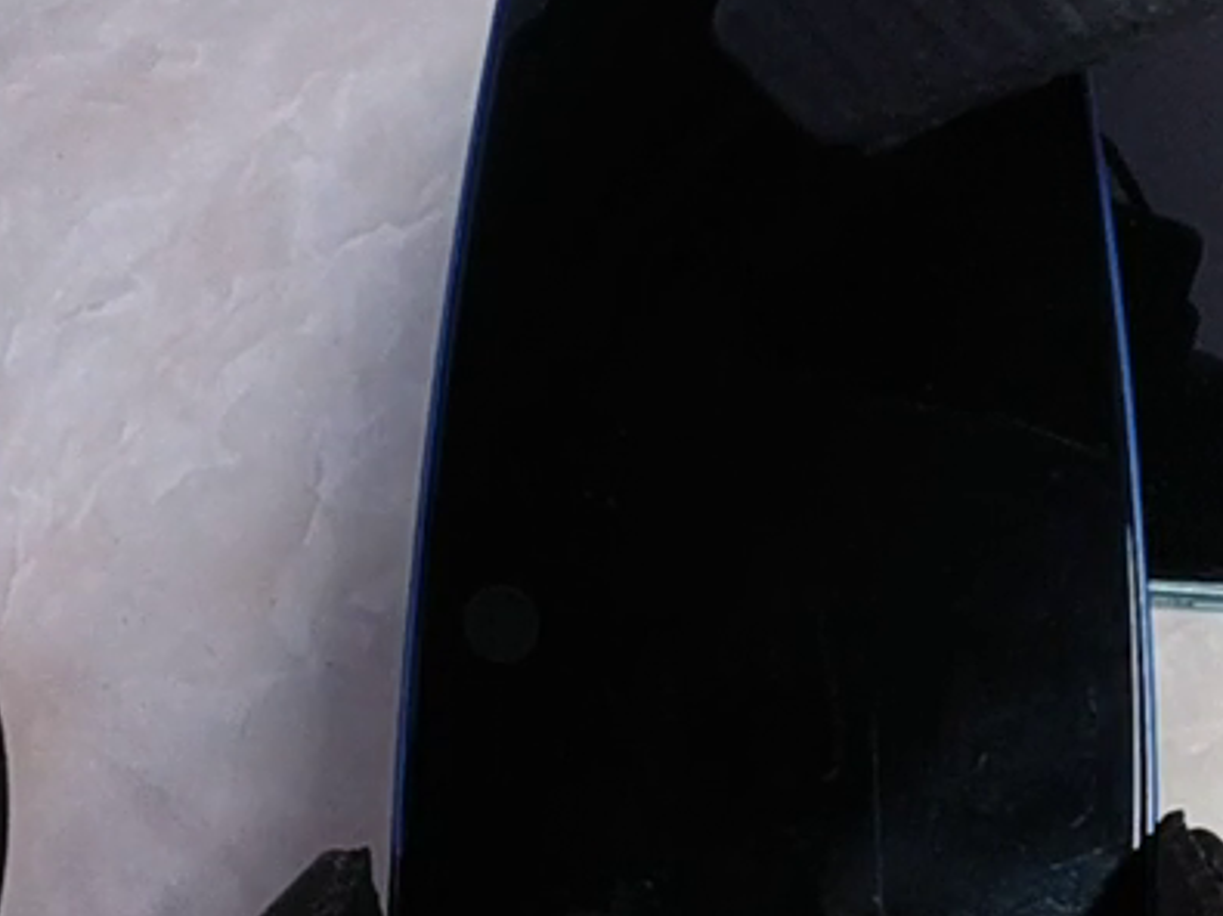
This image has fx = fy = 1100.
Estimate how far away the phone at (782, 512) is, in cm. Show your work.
True size: about 6.9 cm
Endpoints: (422, 512), (1134, 512)
Apparent size = 1134 - 422 = 712 px
Depth = focal length * true size / apparent size = 1100 * 6.9 / 712 = 10.7 cm
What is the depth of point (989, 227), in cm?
11.1
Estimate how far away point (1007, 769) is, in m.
0.092
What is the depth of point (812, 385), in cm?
10.5
